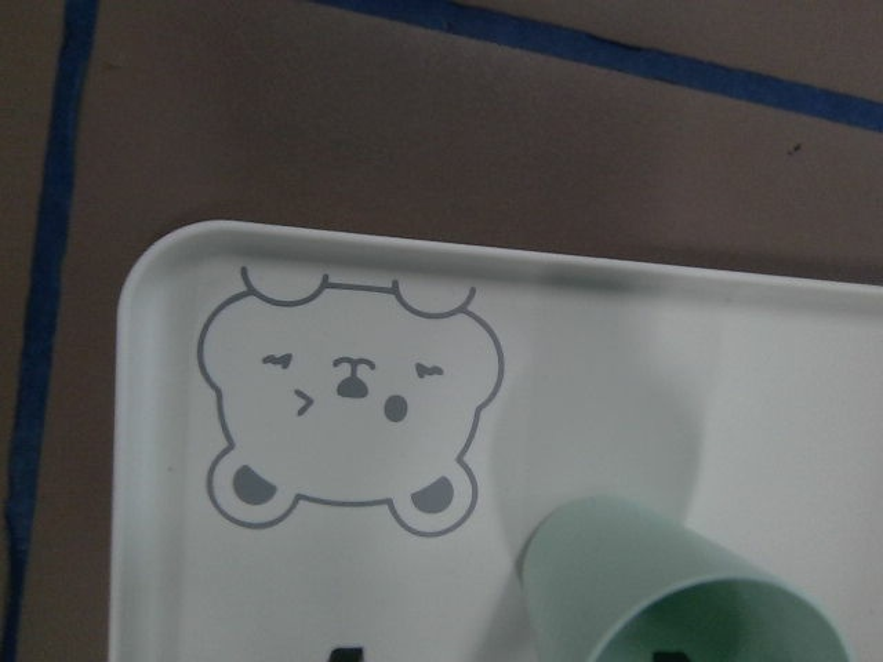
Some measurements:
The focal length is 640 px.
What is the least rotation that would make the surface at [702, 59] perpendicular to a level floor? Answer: 90 deg
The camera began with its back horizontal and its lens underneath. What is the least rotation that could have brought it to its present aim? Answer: 9 deg
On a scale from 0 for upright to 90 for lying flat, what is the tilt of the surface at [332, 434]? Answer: 89 deg
